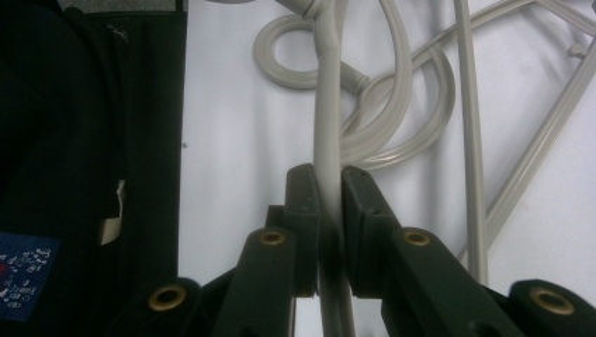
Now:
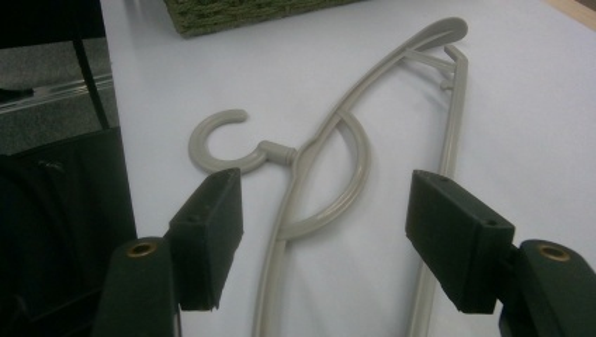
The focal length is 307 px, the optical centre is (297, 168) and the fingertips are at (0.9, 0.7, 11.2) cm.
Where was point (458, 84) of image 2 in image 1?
[593, 54]
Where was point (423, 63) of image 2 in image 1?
[556, 16]
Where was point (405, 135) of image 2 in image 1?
[499, 98]
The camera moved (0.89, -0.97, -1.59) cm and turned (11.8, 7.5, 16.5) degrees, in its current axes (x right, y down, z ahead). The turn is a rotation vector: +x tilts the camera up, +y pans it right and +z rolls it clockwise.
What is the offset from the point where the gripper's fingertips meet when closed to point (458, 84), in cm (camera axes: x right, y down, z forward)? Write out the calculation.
In image 1: (593, 54)
Lens distortion: small
Without the rotation = (593, 54) rotated by (-11.8, -7.5, -16.5) degrees = (480, 68)
Parallax in x = 480 - 458 = 22 px
Pixels from centre = 480 - 297 = 183 px
Depth = (focal length × move right - pixels from centre × move ahead) / parallax = (307 × 0.89 - 183 × (-1.59)) / 22 = (273.23 - (-290.97)) / 22 = 564.2 / 22 = 25.6 cm
Right of the camera ≈ 13.6 cm
Down from the camera ≈ -7.0 cm
From the fingertips = (right, down, depth) - fingertips = (13.6, -7.0, 25.6) - (0.9, 0.7, 11.2) = (12.7, -7.7, 14.4) cm
Would closing now pinch that exact spot? no
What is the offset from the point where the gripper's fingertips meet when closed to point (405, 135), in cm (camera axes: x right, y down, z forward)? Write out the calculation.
In image 1: (499, 98)
Lens distortion: small
Without the rotation = (499, 98) rotated by (-11.8, -7.5, -16.5) degrees = (424, 121)
Parallax in x = 424 - 405 = 19 px
Pixels from centre = 424 - 297 = 127 px
Depth = (focal length × move right - pixels from centre × move ahead) / parallax = (307 × 0.89 - 127 × (-1.59)) / 19 = (273.23 - (-201.93)) / 19 = 475.16 / 19 = 25.0 cm
Right of the camera = (x - centre x) × depth / focal length = (405 - 297) × 25.0 / 307 = 8.8 cm
Down from the camera = (y - centre y) × depth / focal length = (135 - 168) × 25.0 / 307 = -2.7 cm
From the fingertips = (right, down, depth) - fingertips = (8.8, -2.7, 25.0) - (0.9, 0.7, 11.2) = (7.9, -3.4, 13.8) cm
Would closing now pinch that exact spot? no
